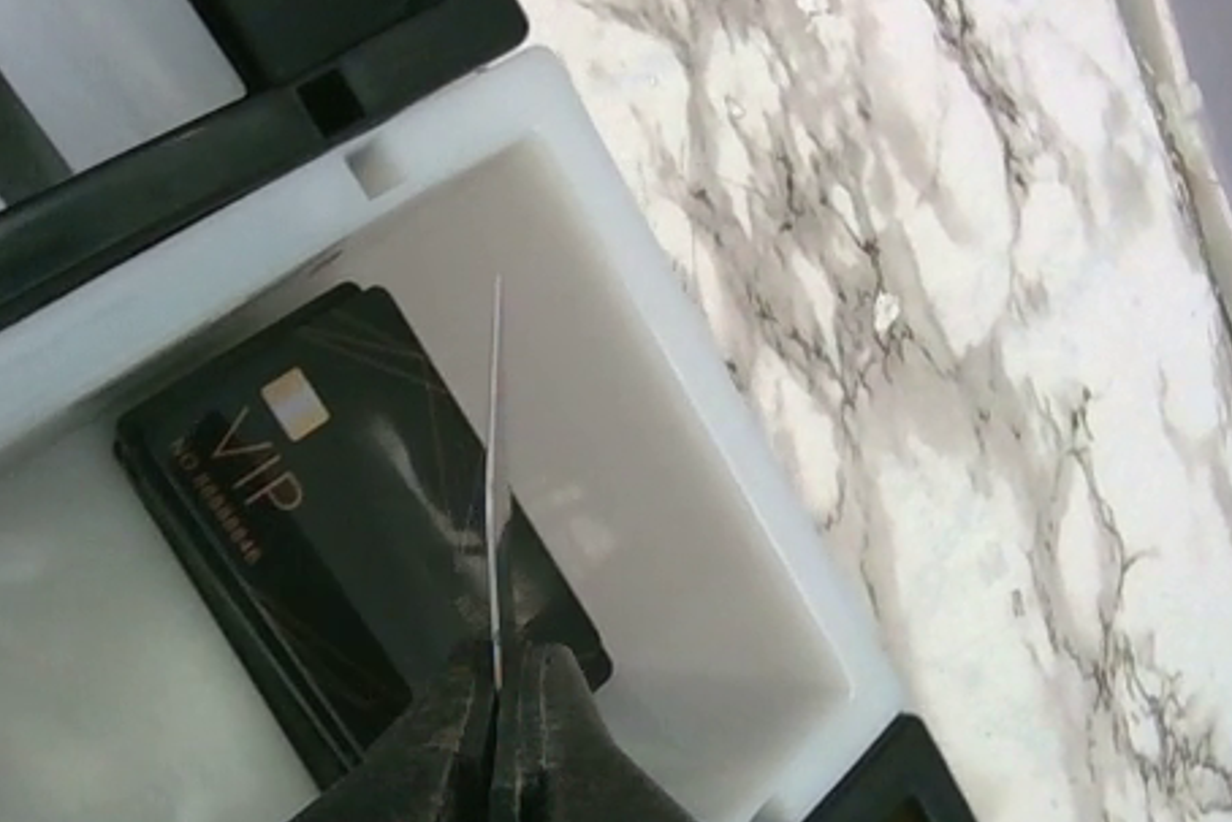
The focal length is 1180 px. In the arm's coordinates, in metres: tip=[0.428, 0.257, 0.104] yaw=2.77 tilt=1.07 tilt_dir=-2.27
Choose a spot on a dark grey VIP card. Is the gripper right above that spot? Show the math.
Dark grey VIP card: at (305, 457)
Where the gripper would land: (316, 657)
Offset right in the picture ~ -0.004 m
Offset up in the picture ~ 0.035 m
Picture right, in the arm's axes = (cos(yaw), sin(yaw)) = (cos(2.77), sin(2.77)) = (-0.932, 0.363)
Picture up, in the arm's axes = (-sin(yaw), cos(yaw)) = (-0.363, -0.932)
Move = offset right * picture right + offset up * picture up = -0.004 * (-0.932, 0.363) + 0.035 * (-0.363, -0.932) = (-0.009, -0.034) m
Target = tip + move = (0.428, 0.257) + (-0.009, -0.034) = (0.419, 0.223) m
Distance to move = sqrt((-0.009)**2 + (-0.034)**2) = 0.035 m
Lined up (within 0.02 m)? 0.035 >= 0.02, so no
